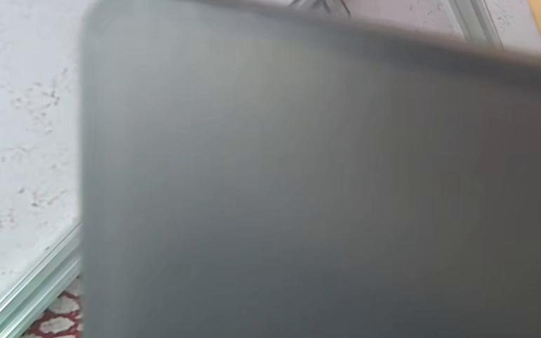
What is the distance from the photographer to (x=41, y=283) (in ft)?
1.532

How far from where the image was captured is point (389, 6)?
0.629m

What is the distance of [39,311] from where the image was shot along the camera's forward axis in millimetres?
466

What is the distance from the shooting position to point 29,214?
1.551ft

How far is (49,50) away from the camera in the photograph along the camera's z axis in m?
0.461

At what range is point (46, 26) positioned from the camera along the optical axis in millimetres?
458

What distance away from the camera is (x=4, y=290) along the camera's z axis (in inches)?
18.50

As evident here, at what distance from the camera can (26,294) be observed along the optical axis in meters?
0.463

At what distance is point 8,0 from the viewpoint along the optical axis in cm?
44.2

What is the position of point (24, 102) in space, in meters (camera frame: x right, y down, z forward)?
(-0.221, -0.056, 0.458)
